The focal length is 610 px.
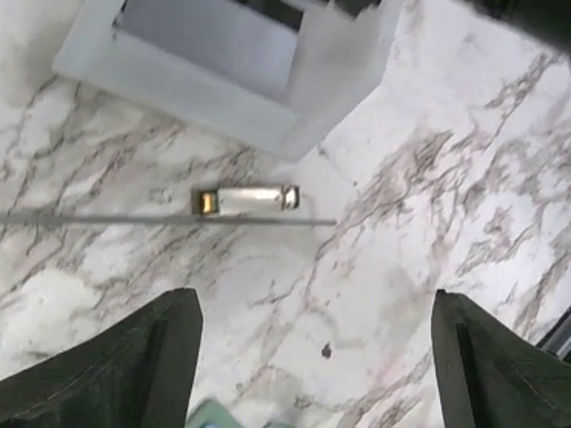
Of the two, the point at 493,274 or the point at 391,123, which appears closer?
the point at 391,123

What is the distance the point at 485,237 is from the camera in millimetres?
441

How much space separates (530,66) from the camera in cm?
45.2

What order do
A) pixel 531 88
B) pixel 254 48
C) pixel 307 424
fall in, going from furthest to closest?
pixel 531 88, pixel 307 424, pixel 254 48

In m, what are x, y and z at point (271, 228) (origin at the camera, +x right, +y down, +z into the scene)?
(-0.007, 0.008, 0.340)

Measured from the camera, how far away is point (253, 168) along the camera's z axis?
0.33 m

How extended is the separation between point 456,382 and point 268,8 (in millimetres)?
239

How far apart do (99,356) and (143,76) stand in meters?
0.20

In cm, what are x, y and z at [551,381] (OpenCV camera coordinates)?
(3.9, 2.4, 8.4)

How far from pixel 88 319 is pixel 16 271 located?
0.129 feet

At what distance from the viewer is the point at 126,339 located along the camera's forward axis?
4.23 inches

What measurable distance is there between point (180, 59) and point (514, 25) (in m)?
0.15

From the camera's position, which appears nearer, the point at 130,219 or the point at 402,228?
the point at 130,219

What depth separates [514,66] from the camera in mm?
442

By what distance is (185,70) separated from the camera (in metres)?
0.28

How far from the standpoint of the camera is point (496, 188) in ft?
1.45

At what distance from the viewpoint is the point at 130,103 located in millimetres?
292

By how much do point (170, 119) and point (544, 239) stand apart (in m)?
0.33

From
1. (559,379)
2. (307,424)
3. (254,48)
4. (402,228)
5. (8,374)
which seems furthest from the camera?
(402,228)

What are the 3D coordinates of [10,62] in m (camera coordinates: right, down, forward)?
(-0.114, -0.063, 0.264)

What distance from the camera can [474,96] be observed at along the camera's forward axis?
42.0cm

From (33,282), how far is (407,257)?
0.748 ft

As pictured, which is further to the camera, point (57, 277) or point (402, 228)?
point (402, 228)
